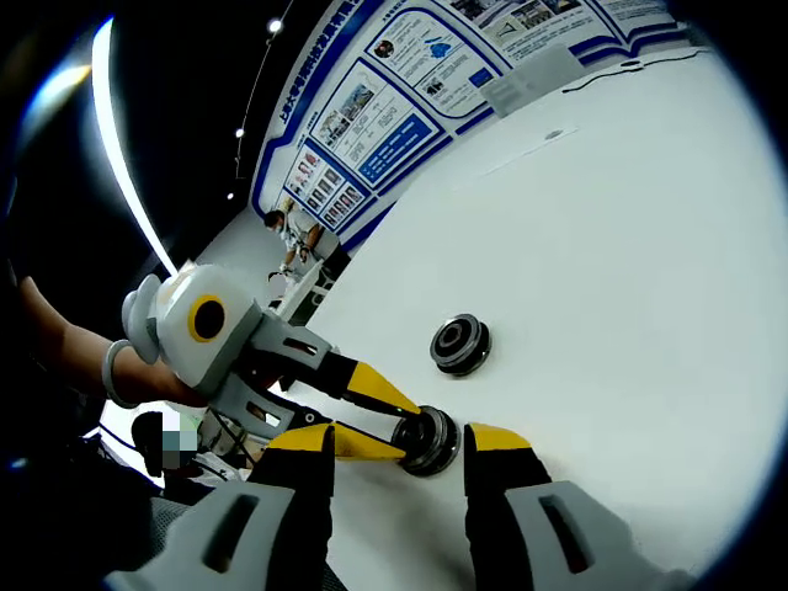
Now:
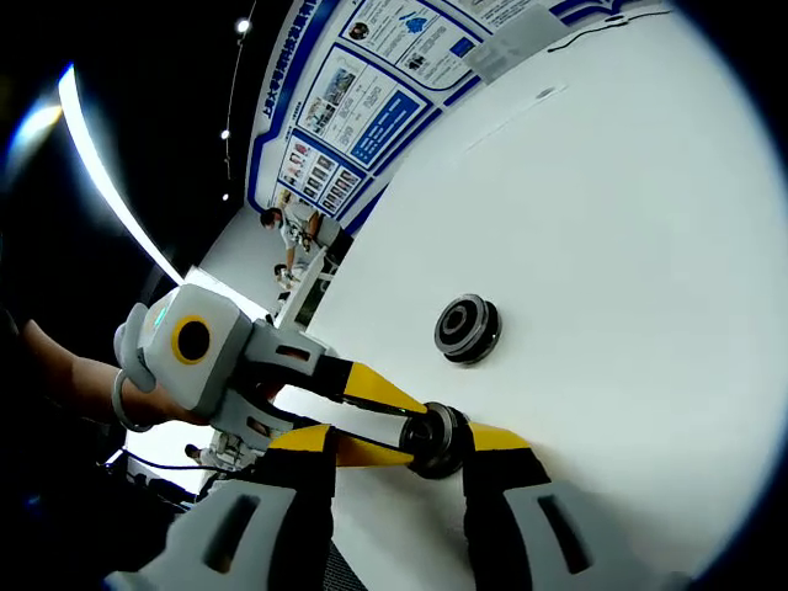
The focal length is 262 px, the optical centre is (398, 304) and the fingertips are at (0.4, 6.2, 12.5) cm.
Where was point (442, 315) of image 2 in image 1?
[439, 330]
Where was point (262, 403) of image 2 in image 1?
[263, 390]
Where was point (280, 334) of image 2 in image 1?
[288, 327]
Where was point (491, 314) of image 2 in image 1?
[483, 333]
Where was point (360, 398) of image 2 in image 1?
[362, 394]
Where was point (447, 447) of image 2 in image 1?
[437, 446]
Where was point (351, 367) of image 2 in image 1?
[356, 366]
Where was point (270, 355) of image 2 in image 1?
[277, 345]
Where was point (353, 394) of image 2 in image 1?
[356, 390]
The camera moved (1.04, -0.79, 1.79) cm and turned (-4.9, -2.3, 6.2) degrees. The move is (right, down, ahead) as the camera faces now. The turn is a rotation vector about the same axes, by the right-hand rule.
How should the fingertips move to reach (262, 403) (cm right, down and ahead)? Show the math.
In image 1: (263, 390)
Lens distortion: too large to triangulate
Depth by eye ≈ 13.6 cm
Right of the camera ≈ -8.3 cm
Down from the camera ≈ 6.0 cm
Offset = (right, down, depth) - fingertips = (-8.3, 6.0, 13.6) - (0.4, 6.2, 12.5) = (-8.7, -0.2, 1.1) cm
Between the fingers? no
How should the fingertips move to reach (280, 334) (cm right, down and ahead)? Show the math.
In image 1: (288, 327)
Lens distortion: too large to triangulate
Depth by eye ≈ 15.4 cm
Right of the camera ≈ -7.6 cm
Down from the camera ≈ 1.9 cm
Offset = (right, down, depth) - fingertips = (-7.6, 1.9, 15.4) - (0.4, 6.2, 12.5) = (-8.0, -4.3, 2.9) cm
Between the fingers? no
